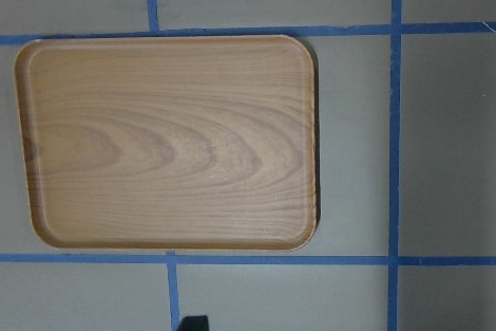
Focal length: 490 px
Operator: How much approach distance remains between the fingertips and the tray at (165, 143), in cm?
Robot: Approx. 35.8 centimetres
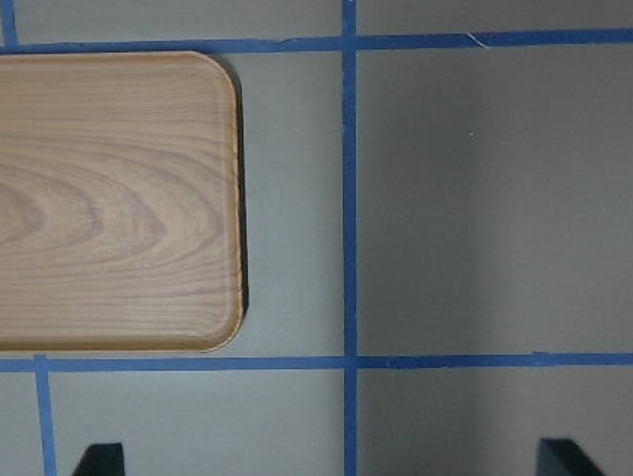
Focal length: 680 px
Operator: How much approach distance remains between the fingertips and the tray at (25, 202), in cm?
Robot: Approx. 35.1 centimetres
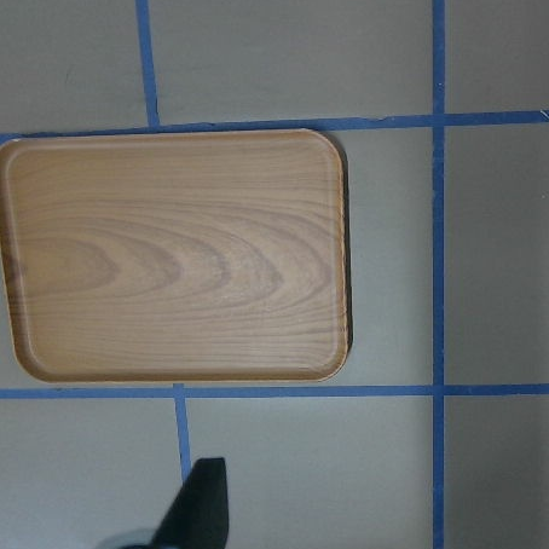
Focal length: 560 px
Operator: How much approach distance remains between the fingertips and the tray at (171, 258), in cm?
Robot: Approx. 34.7 centimetres
